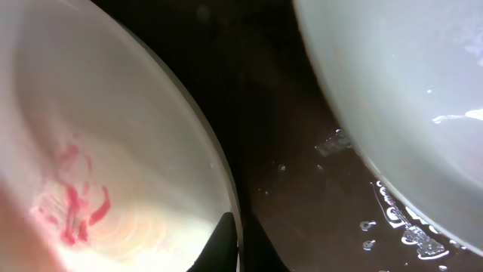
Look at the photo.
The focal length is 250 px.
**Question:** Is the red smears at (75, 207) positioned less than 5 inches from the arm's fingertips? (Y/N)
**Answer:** Y

